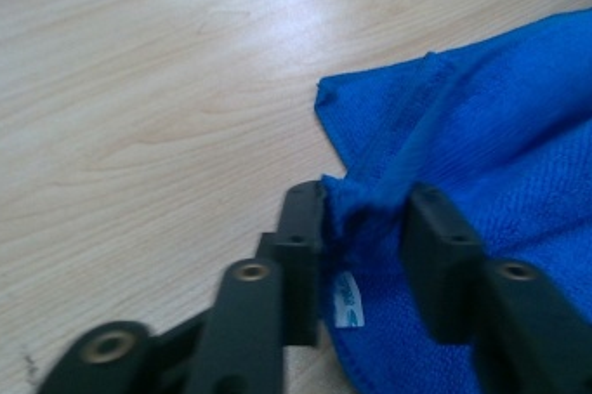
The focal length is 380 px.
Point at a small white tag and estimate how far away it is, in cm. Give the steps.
Pixel: (348, 299)
Endpoints: (346, 272), (350, 326)
Size in the image = sqrt((350 - 346)^2 + (326 - 272)^2) = 54 px
Physical size: about 1.5 cm
Depth = focal length * physical size / size in the image = 380 * 1.5 / 54 = 10.6 cm
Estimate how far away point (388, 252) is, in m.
0.103
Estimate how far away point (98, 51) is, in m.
0.188
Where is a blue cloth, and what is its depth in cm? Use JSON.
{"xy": [532, 118], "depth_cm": 12.9}
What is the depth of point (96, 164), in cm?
15.3
